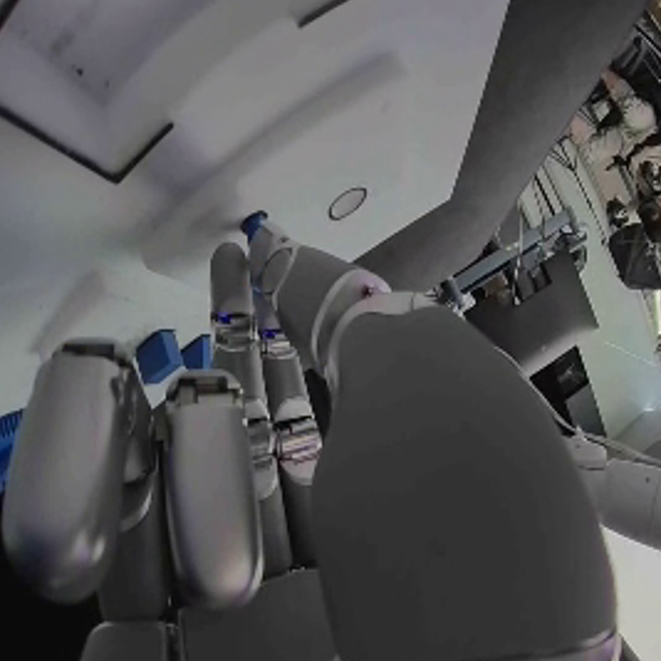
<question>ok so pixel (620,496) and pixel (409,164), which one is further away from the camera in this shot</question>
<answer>pixel (620,496)</answer>
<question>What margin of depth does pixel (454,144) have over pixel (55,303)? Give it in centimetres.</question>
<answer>7.5</answer>
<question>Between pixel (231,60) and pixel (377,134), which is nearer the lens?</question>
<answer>pixel (231,60)</answer>
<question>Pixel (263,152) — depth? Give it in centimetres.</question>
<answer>10.9</answer>
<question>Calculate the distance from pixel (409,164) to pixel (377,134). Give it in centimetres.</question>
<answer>5.0</answer>
